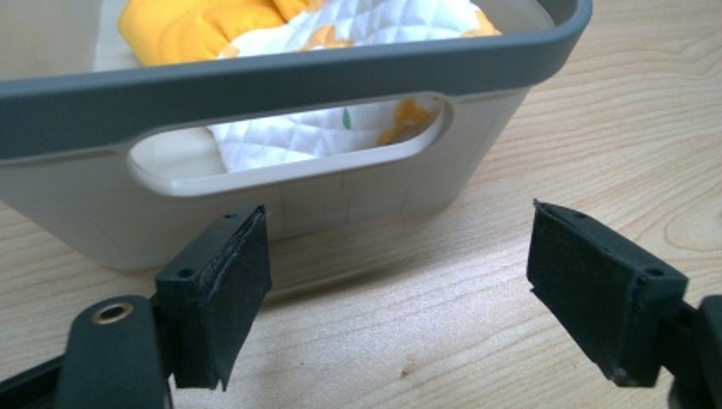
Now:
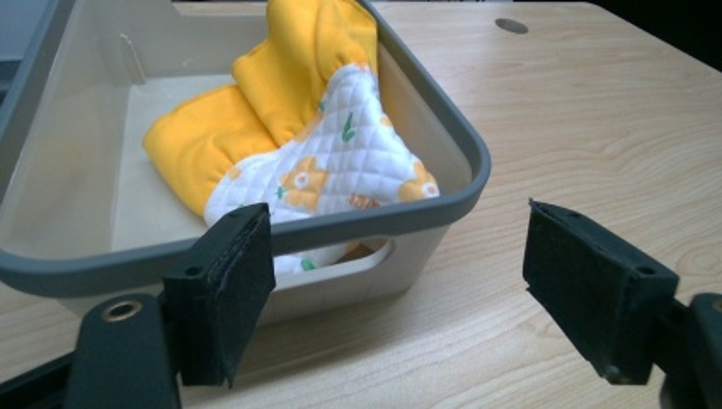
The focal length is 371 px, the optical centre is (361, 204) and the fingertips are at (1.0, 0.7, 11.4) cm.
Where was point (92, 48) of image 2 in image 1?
out of view
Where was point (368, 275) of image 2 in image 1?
[410, 167]
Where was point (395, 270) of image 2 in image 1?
[443, 166]
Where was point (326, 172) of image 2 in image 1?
[349, 42]
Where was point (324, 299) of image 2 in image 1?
[349, 206]
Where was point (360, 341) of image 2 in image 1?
[395, 261]
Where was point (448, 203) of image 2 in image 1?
[535, 43]
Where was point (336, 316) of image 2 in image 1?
[364, 231]
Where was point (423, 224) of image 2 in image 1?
[494, 80]
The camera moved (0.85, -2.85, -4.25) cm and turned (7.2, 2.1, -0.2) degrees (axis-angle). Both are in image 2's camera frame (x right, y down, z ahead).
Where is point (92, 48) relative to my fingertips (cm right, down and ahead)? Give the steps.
In image 1: out of view, so can't triangulate
Depth by eye ≈ 24.1 cm
Right of the camera ≈ -17.7 cm
Down from the camera ≈ -10.3 cm
From the fingertips = (right, down, depth) - fingertips = (-17.7, -10.3, 24.1) - (1.0, 0.7, 11.4) = (-18.7, -11.0, 12.7) cm
If I closed now, would that point be between the fingertips? no
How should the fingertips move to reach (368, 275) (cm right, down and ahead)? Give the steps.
In image 1: (410, 167)
Lens distortion: small
Without the rotation = (410, 167) rotated by (-7.2, -2.1, 0.2) degrees = (396, 214)
Disparity in y = 214 - 275 = -61 px
Pixels from centre = 214 - 204 = 10 px
Depth = (focal length × move down - pixels from centre × move ahead) / disparity = (371 × (-2.85) - 10 × (-4.25)) / (-61) = (-1057.35 - (-42.5)) / (-61) = -1014.85 / (-61) = 16.6 cm
Right of the camera = (x - centre x) × depth / focal length = (368 - 361) × 16.6 / 371 = 0.3 cm
Down from the camera = (y - centre y) × depth / focal length = (275 - 204) × 16.6 / 371 = 3.2 cm
From the fingertips = (right, down, depth) - fingertips = (0.3, 3.2, 16.6) - (1.0, 0.7, 11.4) = (-0.7, 2.5, 5.2) cm
If I closed now, would that point be between the fingertips? no
